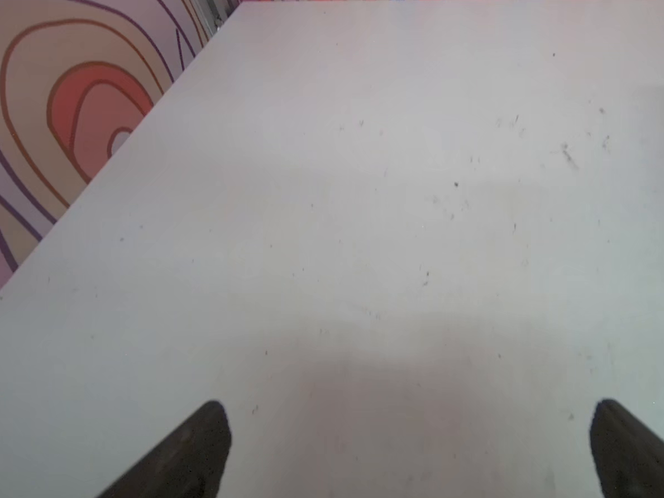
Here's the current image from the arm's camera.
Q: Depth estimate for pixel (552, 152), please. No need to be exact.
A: ~21 centimeters
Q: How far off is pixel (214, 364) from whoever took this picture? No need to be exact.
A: ~19 centimeters
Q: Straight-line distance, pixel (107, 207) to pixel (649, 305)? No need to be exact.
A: ~31 centimeters
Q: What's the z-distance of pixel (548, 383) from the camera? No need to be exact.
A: ~15 centimeters
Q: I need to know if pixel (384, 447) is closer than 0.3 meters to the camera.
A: Yes
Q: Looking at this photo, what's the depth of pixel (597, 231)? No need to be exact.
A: ~17 centimeters
